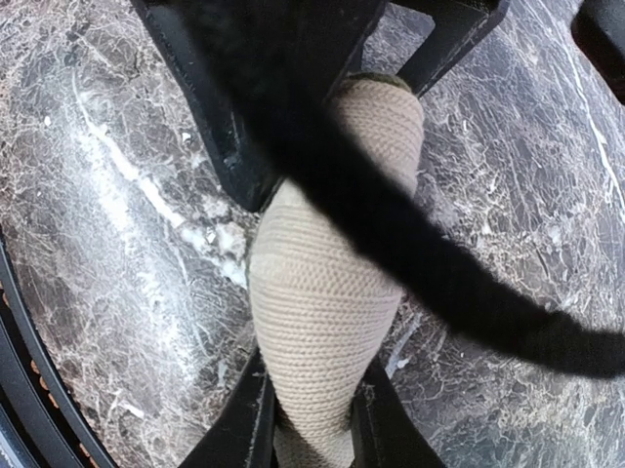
Of the spot at <74, 52> and the spot at <556, 306>, the shallower in depth is the spot at <74, 52>.
In this image, the depth of the spot at <209, 57> is roughly seven centimetres.
Going straight from the spot at <483, 269> to the spot at <74, 52> covers twenty-two centimetres.
From the spot at <524, 346> to the spot at <196, 315> it is sixteen centimetres.
